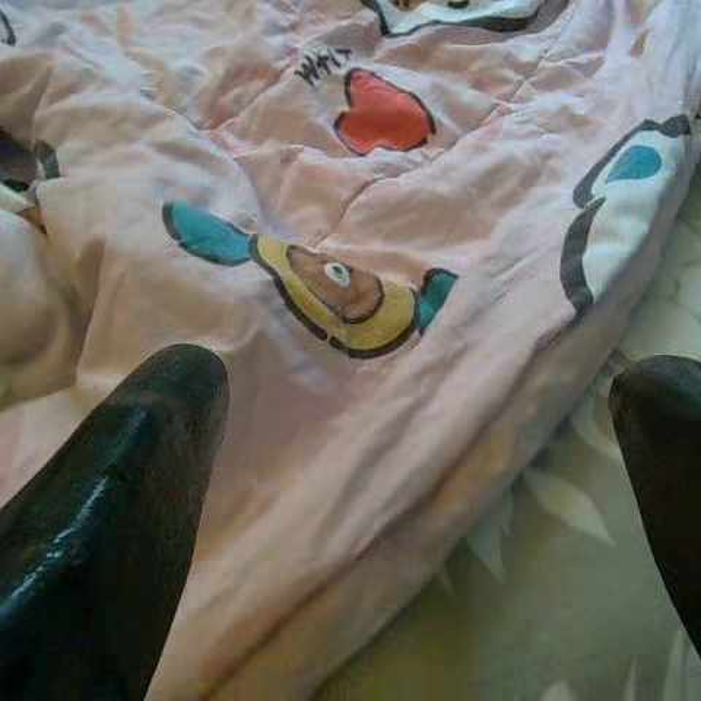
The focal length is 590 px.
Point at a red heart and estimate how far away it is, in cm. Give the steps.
Pixel: (383, 114)
Endpoints: (349, 104), (422, 144)
Size in the image = sqrt((422 - 349)^2 + (144 - 104)^2) = 83 px
Physical size ≈ 5.7 cm
Distance = focal length * physical size / size in the image = 590 * 5.7 / 83 = 40.5 cm
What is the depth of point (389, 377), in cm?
23.5
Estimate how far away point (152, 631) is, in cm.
7.2
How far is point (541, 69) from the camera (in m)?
0.427
